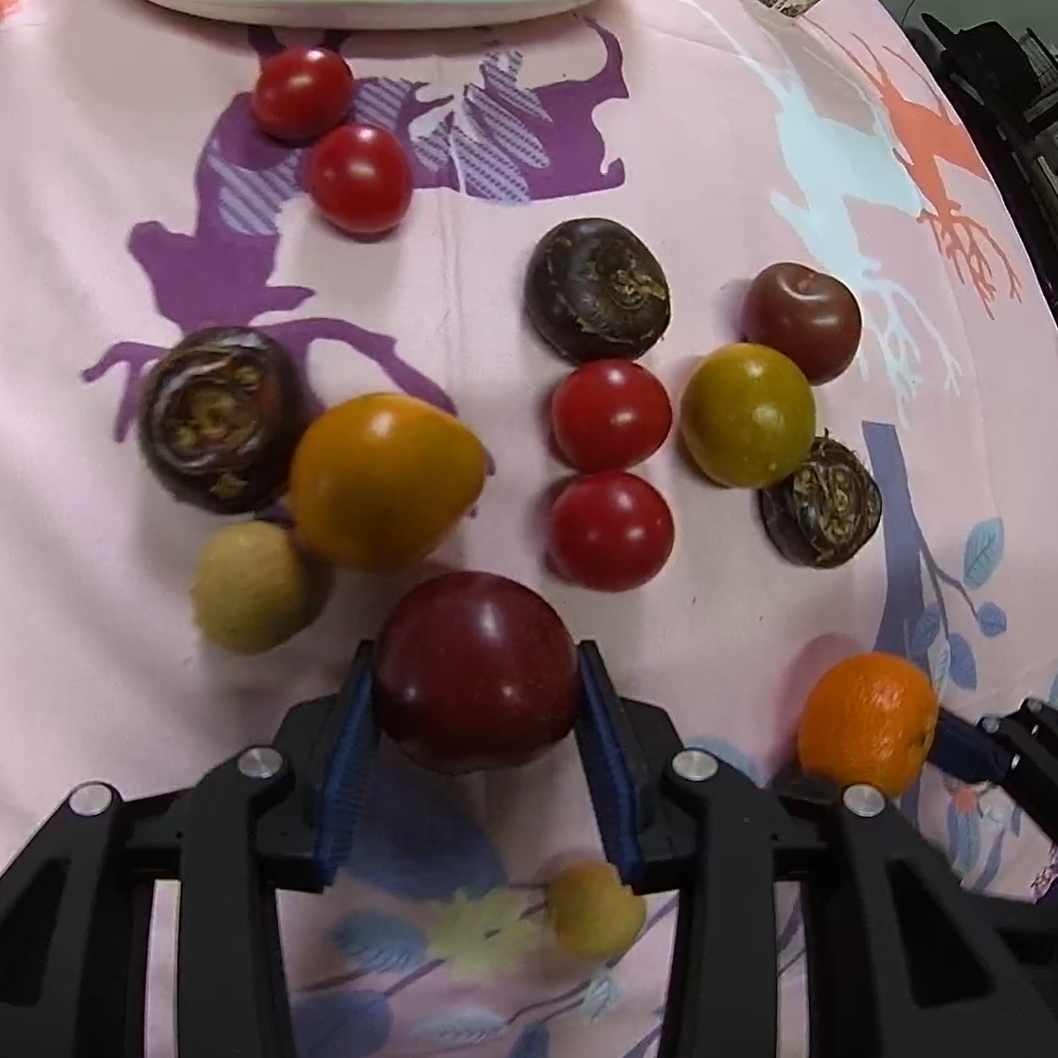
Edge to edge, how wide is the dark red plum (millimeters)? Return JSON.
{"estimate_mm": 37}

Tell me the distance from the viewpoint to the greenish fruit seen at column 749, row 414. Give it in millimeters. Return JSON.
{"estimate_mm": 134}

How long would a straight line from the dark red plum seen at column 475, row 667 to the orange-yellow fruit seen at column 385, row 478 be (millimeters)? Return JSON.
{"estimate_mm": 40}

